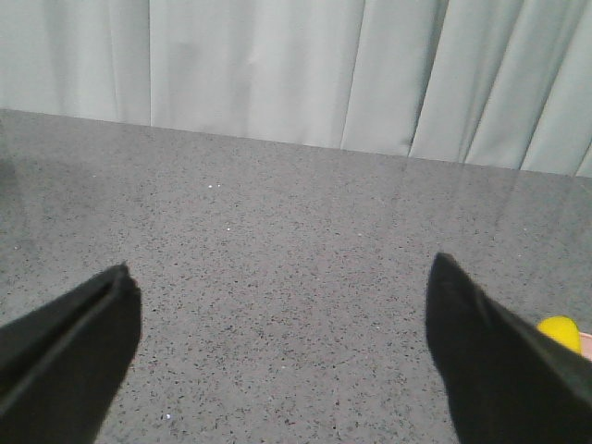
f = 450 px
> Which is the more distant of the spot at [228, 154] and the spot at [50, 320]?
spot at [228, 154]
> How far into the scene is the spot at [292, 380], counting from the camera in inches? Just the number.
13.9
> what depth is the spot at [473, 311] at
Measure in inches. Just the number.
3.5
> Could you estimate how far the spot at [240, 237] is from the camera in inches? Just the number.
20.2
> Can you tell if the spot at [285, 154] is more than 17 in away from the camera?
yes
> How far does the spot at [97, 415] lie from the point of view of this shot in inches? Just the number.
3.3
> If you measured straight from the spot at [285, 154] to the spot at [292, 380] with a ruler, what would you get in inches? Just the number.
17.0
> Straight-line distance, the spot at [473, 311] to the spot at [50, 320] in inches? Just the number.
3.0
